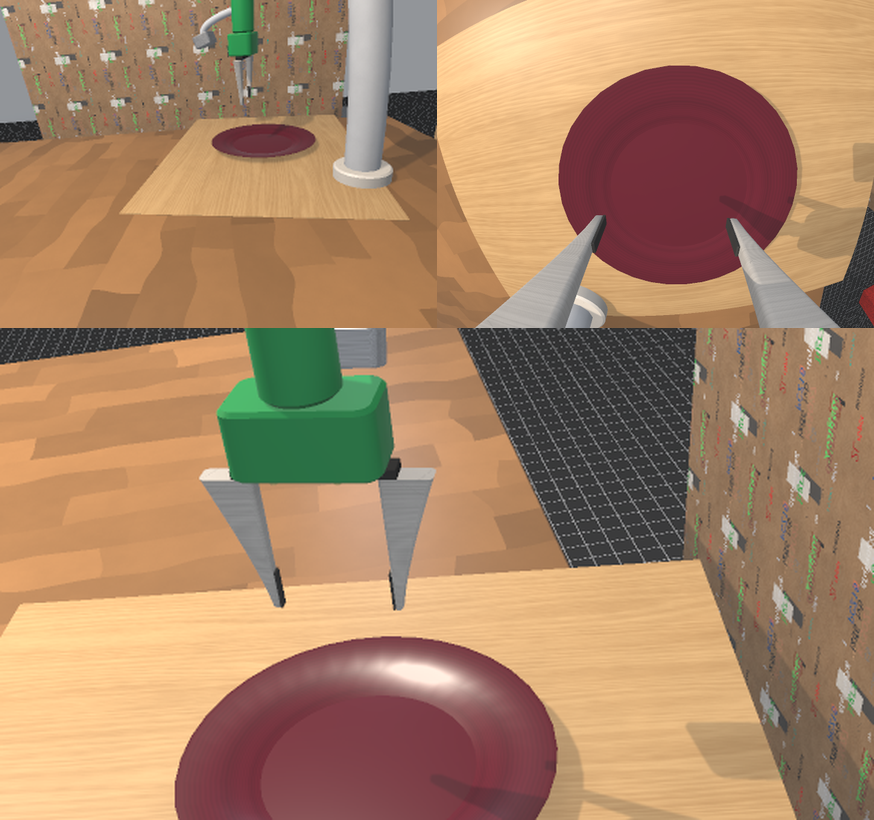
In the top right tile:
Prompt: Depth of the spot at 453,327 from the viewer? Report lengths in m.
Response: About 0.431 m from the camera.

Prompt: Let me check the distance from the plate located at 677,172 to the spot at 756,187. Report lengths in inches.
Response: Around 3.0 in.

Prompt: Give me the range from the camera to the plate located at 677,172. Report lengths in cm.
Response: About 22.6 cm from the camera.

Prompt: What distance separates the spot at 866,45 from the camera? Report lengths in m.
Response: Approximately 0.171 m.

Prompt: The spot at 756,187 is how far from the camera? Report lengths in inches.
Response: Close to 8.8 in.

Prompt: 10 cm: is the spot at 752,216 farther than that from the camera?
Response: Yes.

